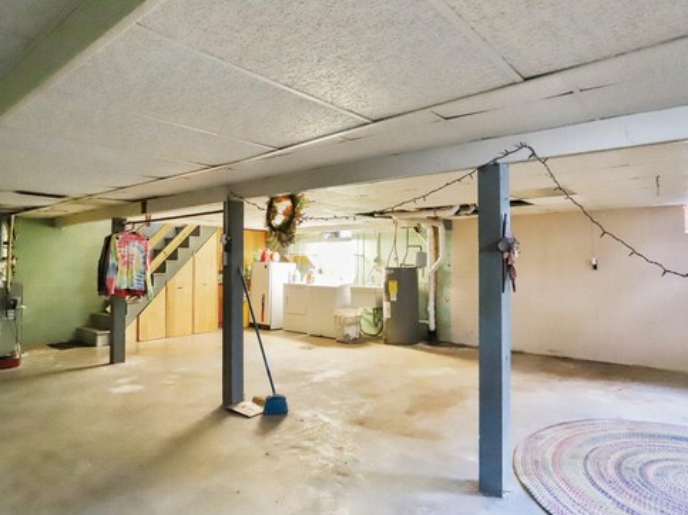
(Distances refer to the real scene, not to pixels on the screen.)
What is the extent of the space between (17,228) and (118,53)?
22.4ft

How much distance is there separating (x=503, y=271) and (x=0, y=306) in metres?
6.39

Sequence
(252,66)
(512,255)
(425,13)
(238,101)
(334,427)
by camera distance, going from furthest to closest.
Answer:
(334,427) > (512,255) > (238,101) > (252,66) > (425,13)

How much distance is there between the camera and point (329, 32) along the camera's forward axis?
1.27 metres

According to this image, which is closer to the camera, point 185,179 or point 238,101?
point 238,101

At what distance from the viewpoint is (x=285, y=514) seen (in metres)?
2.34

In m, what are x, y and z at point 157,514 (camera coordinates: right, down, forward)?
(-1.01, 1.40, 2.37)

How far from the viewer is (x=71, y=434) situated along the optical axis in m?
3.48

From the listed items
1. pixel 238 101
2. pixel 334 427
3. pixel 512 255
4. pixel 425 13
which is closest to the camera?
pixel 425 13

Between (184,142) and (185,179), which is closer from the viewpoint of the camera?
(184,142)

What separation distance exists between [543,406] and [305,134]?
11.1 ft

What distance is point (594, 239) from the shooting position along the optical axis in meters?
5.77

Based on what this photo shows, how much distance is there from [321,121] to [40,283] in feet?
22.5

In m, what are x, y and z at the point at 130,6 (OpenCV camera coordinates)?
(-0.53, -0.63, 1.08)

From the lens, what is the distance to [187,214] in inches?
250

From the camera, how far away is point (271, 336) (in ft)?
25.5

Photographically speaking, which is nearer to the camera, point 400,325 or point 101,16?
point 101,16

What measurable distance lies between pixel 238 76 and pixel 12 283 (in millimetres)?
6026

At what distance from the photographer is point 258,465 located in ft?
9.48

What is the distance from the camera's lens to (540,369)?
17.4 ft

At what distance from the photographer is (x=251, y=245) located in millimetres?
9404

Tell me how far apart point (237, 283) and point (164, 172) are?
1205 mm

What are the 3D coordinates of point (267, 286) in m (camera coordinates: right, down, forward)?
(-1.51, 0.58, 8.48)
